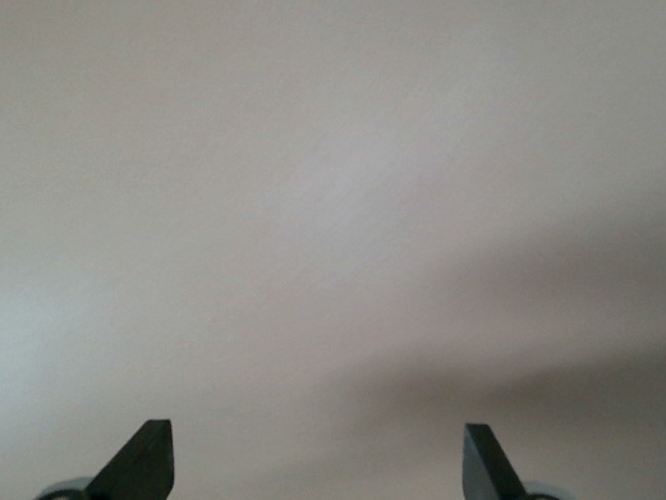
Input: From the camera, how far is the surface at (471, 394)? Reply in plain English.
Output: The surface at (471, 394) sits 0.228 m from the camera.
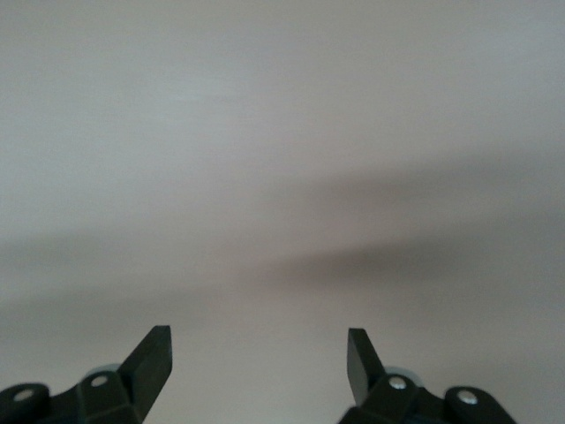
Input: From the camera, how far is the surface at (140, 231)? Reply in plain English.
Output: The surface at (140, 231) sits 0.330 m from the camera.
